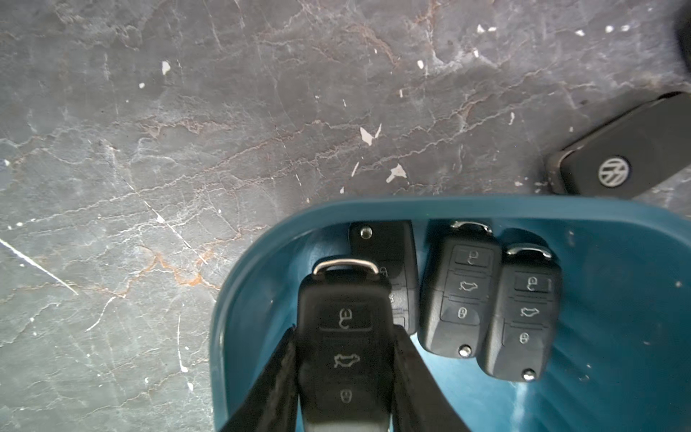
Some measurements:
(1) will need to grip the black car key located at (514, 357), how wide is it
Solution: 3.0 cm
